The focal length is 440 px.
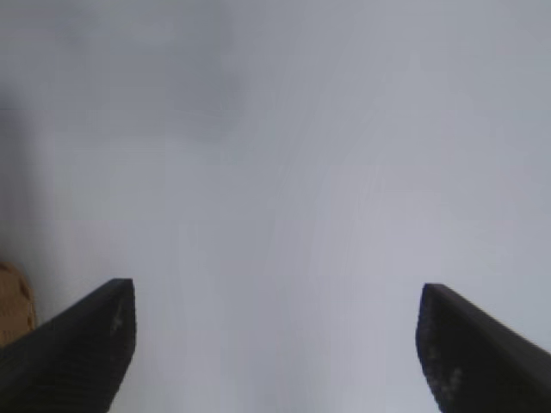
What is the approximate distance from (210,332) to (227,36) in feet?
0.667

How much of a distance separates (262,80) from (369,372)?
0.719ft

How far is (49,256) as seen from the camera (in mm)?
304

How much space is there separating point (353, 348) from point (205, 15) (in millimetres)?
250

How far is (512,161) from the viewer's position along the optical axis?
1.003 feet

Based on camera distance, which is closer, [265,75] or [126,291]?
[126,291]

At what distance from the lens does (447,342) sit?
0.344 feet

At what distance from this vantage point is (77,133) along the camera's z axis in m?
0.298

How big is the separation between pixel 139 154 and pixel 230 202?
0.228 feet

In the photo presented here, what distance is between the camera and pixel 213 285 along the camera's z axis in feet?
1.013

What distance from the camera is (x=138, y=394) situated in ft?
1.034

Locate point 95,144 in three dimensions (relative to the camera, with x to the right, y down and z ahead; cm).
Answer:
(-12.3, -3.5, 29.9)

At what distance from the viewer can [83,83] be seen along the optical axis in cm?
29.5

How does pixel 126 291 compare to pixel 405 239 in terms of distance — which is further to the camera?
pixel 405 239

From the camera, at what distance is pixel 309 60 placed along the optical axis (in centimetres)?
29.6

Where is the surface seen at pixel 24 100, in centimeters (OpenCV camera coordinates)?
(-16.8, -6.4, 29.6)

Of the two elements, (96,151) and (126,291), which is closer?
(126,291)
